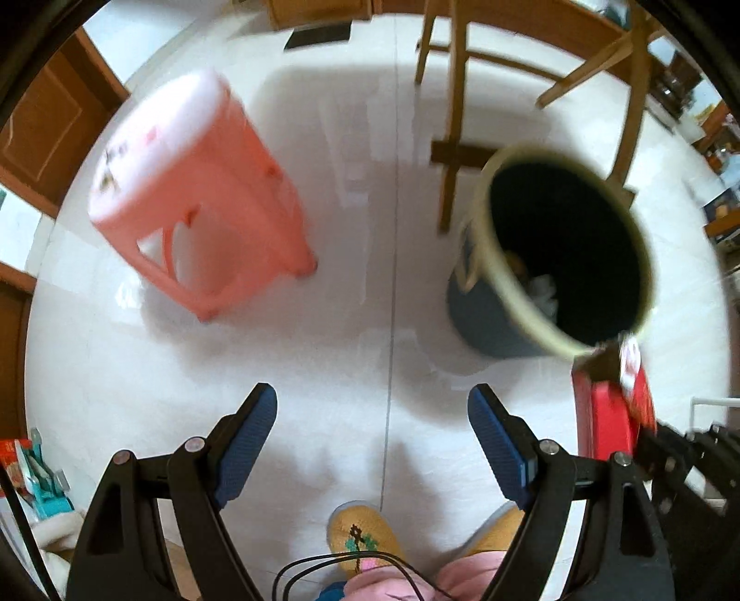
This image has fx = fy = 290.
<question>Is it the surface at <324, 268> or the surface at <262, 98> that's farther from the camera?</question>
<answer>surface at <262, 98></answer>
<question>What depth would a depth sensor at the camera report for the surface at <439, 487>, in centimeters? Just the number.</question>
<answer>38.5</answer>
<question>In this picture, how far from the camera is the surface at <584, 233>, in centimeters? Just the number.</question>
<answer>30.1</answer>
<question>Measure how far the surface at <262, 98> and the surface at <370, 481> are from each other. (Unit: centimeters) Just the number.</question>
<answer>96.1</answer>
<question>Based on this photo, what's the distance between the surface at <406, 532> and the surface at <584, 233>, in centimeters? Just the number.</question>
<answer>53.6</answer>
<question>Give the depth of the surface at <406, 532> relative to the camera. (Unit: centimeters) Just the number.</question>
<answer>36.7</answer>
<question>Please give distance of the surface at <324, 268> from the surface at <439, 487>. (Unit: centimeters) Just the number.</question>
<answer>41.3</answer>
